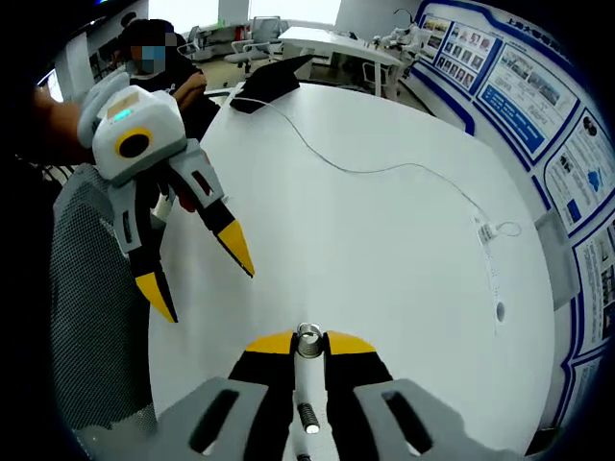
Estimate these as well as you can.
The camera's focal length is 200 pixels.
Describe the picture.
A gripper with yellow-tipped fingers holds a small shiny cylinder over a white table with a power strip and cord, while a second similar gripper is at the left and posters line the wall at the right.

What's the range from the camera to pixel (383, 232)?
28.5 centimetres

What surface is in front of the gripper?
A white tabletop

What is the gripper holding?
A small shiny cylindrical object

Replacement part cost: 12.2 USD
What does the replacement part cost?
12.2 USD

